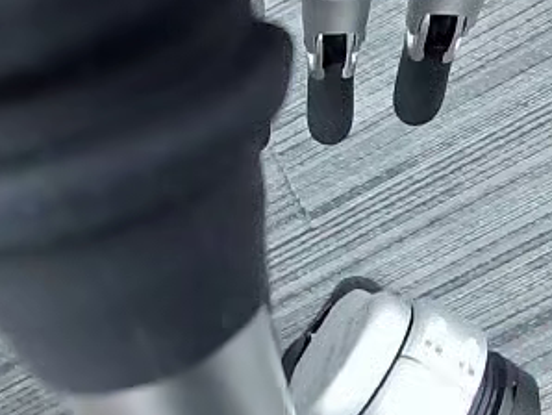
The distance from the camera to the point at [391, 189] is 59.5 centimeters.
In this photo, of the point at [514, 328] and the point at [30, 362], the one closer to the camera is the point at [30, 362].
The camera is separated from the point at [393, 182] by 59.7 centimeters.
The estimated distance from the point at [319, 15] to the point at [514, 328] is 48.8 centimeters.
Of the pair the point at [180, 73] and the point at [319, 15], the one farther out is the point at [319, 15].
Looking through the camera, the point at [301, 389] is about 27.4 centimeters away.
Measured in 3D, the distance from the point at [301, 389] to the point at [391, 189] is 35.7 centimeters.
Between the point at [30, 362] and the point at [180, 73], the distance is 3.6 centimeters.
